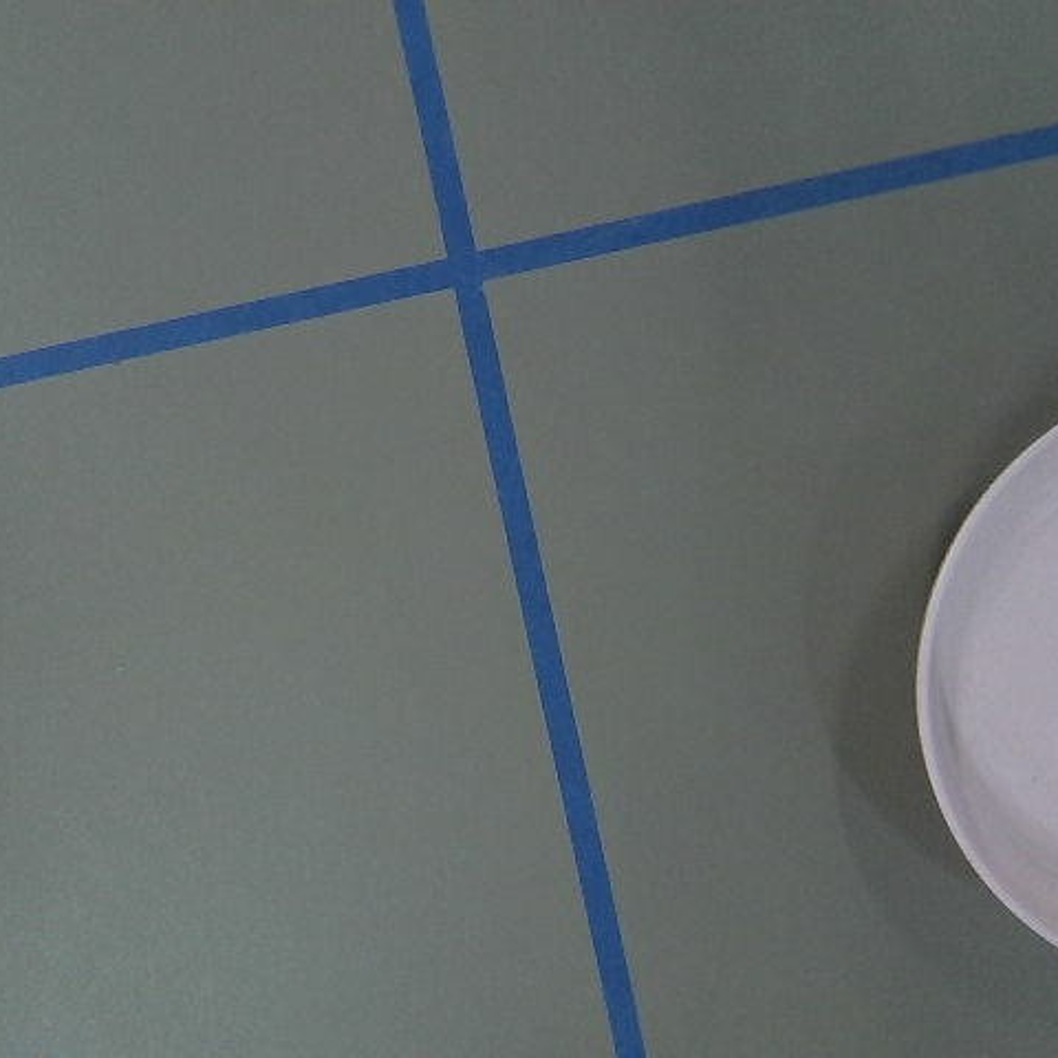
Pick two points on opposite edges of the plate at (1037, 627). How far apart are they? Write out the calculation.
Actual span ≈ 15.2 cm
Opposite edges: (1034, 444), (1034, 929)
Apparent span = 929 − 444 = 485 px
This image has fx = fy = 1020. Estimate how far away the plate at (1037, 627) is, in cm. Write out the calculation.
Depth = focal length × actual span ÷ apparent span = 1020 × 15.2 ÷ 485 = 32.0 cm
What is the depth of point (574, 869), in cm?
35.3
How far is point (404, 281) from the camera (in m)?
0.34
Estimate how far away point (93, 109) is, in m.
0.34
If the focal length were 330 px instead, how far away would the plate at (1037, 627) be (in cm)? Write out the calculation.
Depth = focal length × actual span ÷ apparent span = 330 × 15.2 ÷ 485 = 10.3 cm
